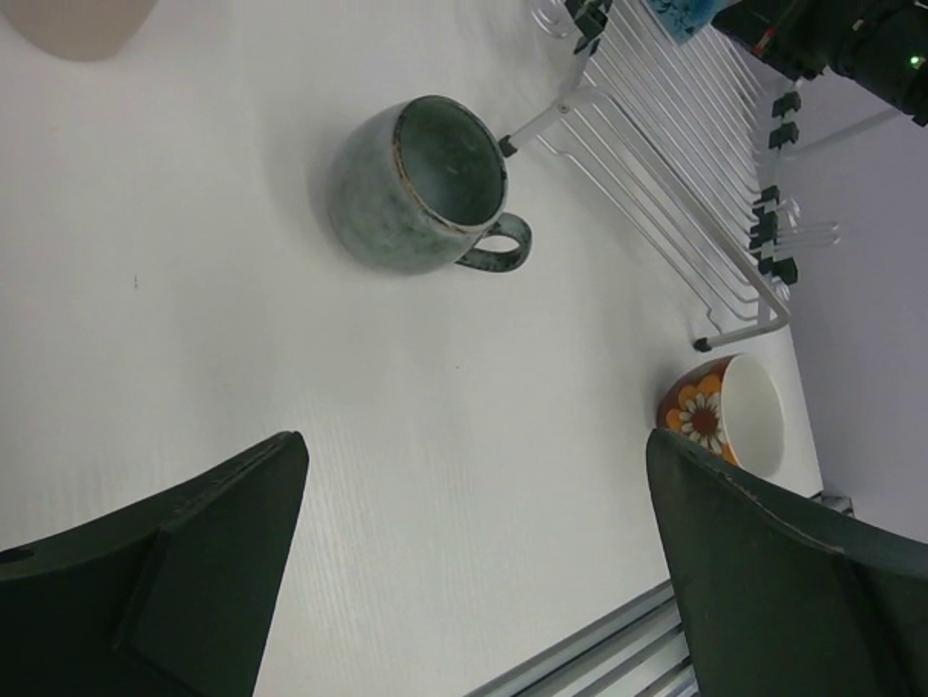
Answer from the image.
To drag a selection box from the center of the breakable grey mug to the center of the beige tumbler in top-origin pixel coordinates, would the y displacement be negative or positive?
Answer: negative
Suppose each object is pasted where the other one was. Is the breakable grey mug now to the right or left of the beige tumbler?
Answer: left
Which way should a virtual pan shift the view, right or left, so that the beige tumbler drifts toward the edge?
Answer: right
